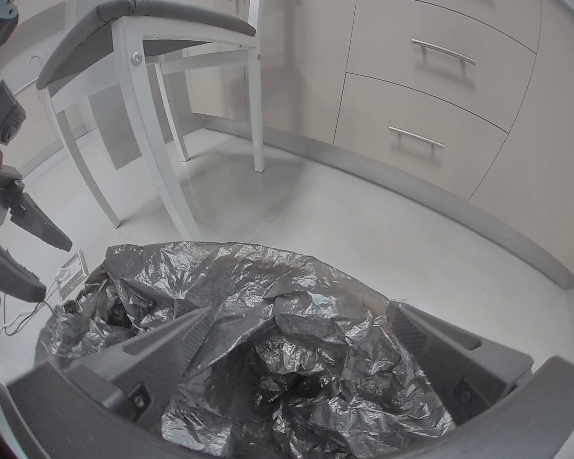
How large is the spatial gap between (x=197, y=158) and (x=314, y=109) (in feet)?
1.645

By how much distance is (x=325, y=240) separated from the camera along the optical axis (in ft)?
1.435

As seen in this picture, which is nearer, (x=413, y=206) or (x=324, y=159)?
(x=413, y=206)

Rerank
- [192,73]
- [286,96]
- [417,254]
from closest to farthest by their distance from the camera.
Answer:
[417,254] → [286,96] → [192,73]

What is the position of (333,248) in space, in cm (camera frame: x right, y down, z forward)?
(10.8, 4.5, 42.2)

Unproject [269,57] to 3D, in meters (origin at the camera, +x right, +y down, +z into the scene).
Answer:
(-0.065, -0.547, 0.446)

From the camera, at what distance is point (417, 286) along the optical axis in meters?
0.352

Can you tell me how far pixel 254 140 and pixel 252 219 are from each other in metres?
0.259

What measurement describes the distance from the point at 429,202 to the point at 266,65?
72.0 centimetres

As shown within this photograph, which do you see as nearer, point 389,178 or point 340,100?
point 340,100

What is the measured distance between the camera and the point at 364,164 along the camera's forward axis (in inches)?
22.94

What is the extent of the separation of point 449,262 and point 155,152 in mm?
663

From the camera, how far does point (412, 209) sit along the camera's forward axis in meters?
0.522

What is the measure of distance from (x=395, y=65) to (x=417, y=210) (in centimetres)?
43.6

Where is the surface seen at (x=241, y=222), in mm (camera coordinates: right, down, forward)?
(-115, -16, 466)

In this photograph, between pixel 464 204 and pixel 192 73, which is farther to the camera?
pixel 192 73

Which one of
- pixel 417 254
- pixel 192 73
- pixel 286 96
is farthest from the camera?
pixel 192 73

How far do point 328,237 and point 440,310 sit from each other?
312 millimetres

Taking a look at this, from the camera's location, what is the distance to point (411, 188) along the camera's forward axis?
0.532m

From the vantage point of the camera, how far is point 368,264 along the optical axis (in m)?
0.393

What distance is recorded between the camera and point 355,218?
0.489m

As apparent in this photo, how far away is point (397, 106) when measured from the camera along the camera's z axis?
364 mm

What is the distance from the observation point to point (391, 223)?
18.89 inches
